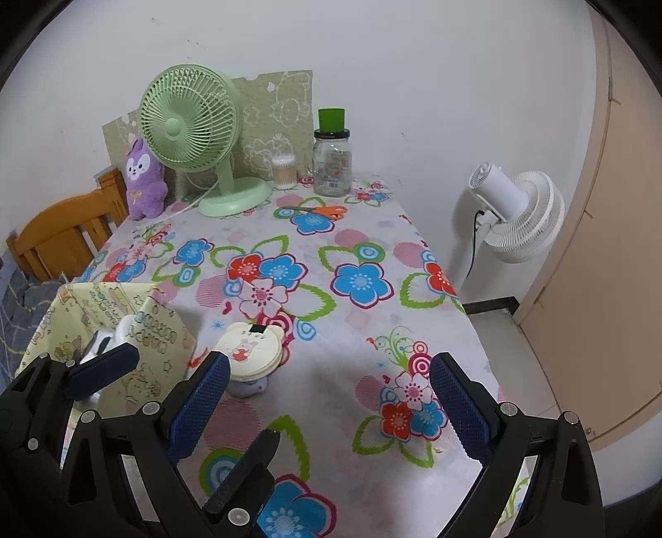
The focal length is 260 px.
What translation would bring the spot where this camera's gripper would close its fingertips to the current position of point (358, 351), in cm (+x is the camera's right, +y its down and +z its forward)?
(3.0, 3.4, 12.8)

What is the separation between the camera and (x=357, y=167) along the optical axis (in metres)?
0.617

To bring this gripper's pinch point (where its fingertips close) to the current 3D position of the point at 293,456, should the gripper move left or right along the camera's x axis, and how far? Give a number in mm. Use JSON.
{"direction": "left", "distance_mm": 31}

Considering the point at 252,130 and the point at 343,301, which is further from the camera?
the point at 252,130

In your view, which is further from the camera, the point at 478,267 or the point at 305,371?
the point at 478,267

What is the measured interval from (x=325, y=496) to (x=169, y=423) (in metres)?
0.167

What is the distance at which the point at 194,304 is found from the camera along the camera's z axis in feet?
1.006

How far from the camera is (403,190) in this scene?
67.2cm

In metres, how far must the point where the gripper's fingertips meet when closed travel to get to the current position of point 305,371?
0.126

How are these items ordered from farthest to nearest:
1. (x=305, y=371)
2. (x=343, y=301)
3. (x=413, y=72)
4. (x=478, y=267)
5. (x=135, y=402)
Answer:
(x=478, y=267)
(x=413, y=72)
(x=343, y=301)
(x=305, y=371)
(x=135, y=402)

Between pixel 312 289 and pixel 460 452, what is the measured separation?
0.253 m

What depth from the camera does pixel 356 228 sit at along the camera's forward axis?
0.427 meters

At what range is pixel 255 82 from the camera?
432mm

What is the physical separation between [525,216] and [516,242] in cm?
7.5

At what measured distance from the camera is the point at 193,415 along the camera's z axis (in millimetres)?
71

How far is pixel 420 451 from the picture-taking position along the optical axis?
6.98 inches

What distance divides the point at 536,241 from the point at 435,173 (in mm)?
341

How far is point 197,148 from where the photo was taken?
0.345 meters

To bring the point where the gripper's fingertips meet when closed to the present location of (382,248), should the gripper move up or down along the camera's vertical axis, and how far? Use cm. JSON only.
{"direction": "up", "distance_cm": 9.1}

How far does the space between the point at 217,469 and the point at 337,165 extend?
515 millimetres

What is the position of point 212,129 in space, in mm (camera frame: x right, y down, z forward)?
(-187, -247, 323)

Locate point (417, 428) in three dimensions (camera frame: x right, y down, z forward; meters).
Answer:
(0.080, 0.131, 0.193)

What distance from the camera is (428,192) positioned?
677mm

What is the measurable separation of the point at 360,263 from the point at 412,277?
0.076 meters

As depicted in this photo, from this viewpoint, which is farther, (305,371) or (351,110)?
(351,110)

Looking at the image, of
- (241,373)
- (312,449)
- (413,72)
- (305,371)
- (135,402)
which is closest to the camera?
(135,402)

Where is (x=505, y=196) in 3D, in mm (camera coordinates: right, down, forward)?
(439, -216, 493)
